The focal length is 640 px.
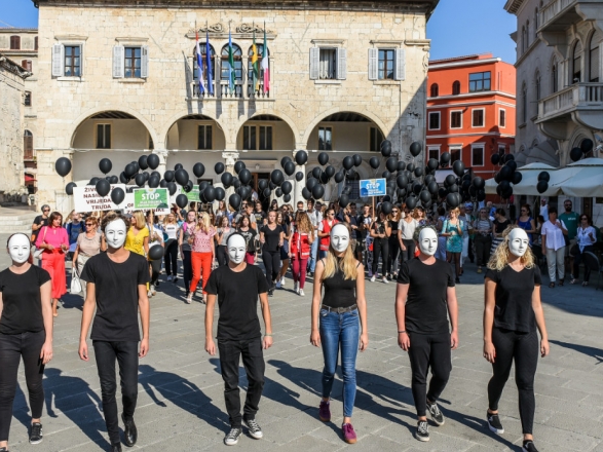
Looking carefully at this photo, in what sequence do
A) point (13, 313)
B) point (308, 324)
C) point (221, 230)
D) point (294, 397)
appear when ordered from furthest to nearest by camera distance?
point (221, 230) → point (308, 324) → point (294, 397) → point (13, 313)

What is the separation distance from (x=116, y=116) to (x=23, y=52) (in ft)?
94.7

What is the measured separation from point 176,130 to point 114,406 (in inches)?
1148

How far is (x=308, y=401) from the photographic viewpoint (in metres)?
5.77

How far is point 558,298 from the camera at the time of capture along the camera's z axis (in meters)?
11.9

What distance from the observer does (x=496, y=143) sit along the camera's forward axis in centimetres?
4728

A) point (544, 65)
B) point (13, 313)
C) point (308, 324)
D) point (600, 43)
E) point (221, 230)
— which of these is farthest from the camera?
point (544, 65)

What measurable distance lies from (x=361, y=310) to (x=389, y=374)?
192cm

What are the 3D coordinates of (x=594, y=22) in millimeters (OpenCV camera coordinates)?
(9573, -6674, 21189)

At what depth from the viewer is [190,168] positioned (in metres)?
32.5

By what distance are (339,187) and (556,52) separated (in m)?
12.2

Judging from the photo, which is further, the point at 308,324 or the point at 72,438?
the point at 308,324

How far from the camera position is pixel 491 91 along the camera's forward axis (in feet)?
154

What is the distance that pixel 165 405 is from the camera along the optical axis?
18.4 feet

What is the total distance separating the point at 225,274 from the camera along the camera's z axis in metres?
4.79

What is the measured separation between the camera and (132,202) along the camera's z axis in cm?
1281

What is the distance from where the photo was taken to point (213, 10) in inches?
1166

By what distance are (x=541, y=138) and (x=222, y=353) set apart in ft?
86.0

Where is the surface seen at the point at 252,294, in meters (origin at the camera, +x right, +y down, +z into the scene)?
(-0.37, 0.52, 4.80)

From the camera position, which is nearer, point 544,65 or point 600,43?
point 600,43

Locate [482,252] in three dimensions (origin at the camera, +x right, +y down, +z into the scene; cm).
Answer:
(438, 63, 1560)

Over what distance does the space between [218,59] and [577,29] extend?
1523 cm

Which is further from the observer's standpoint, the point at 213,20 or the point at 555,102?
the point at 213,20
